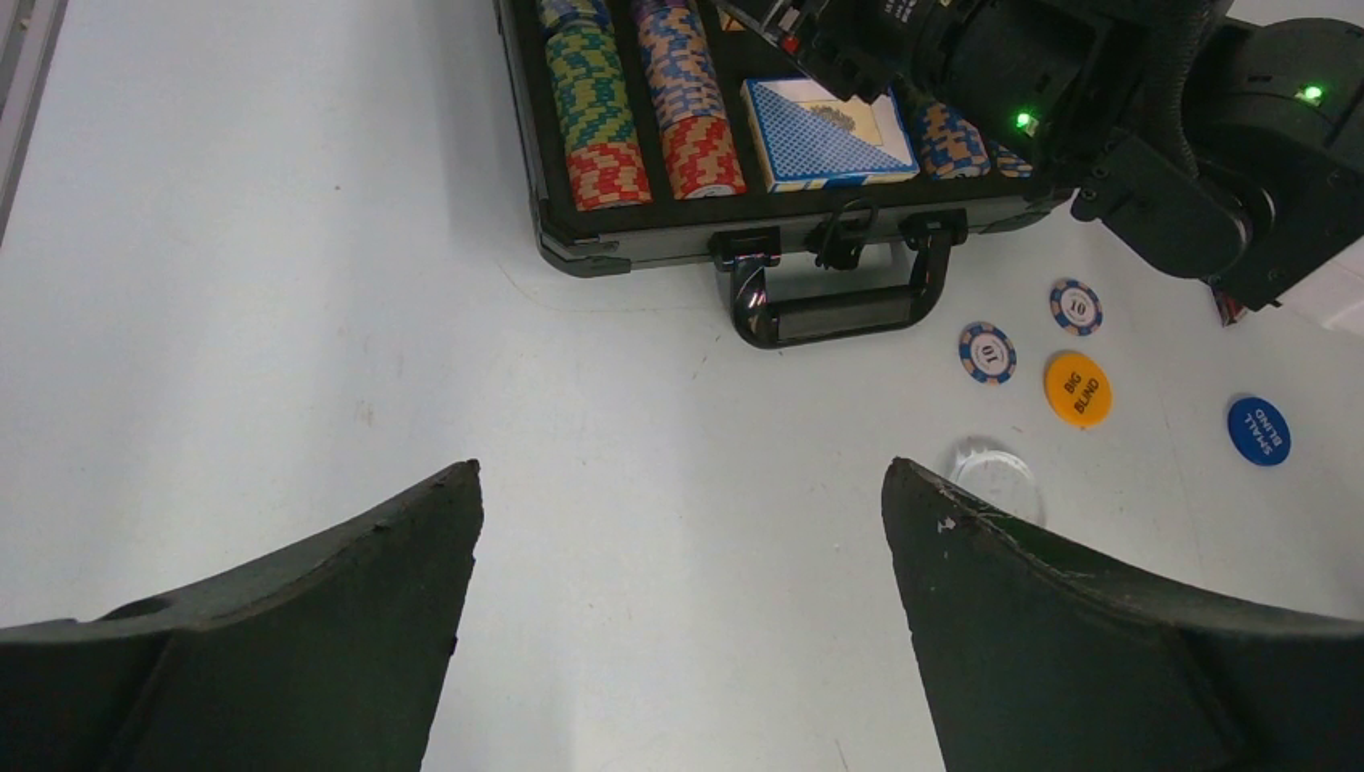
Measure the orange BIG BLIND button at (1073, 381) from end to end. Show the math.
Physical size ≈ 5.1 cm
Edge pixels: (1060, 354), (1095, 425)
Size in pixels = √((1095 − 1060)² + (425 − 354)²) = 79 px
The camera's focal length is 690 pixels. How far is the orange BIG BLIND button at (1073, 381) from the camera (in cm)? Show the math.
Depth = focal length × physical size ÷ size in pixels = 690 × 5.1 ÷ 79 = 44.5 cm
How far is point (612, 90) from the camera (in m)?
0.351
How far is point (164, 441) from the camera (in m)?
0.322
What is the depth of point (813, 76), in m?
0.319
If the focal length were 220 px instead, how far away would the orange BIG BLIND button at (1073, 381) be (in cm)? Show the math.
Depth = focal length × physical size ÷ size in pixels = 220 × 5.1 ÷ 79 = 14.2 cm
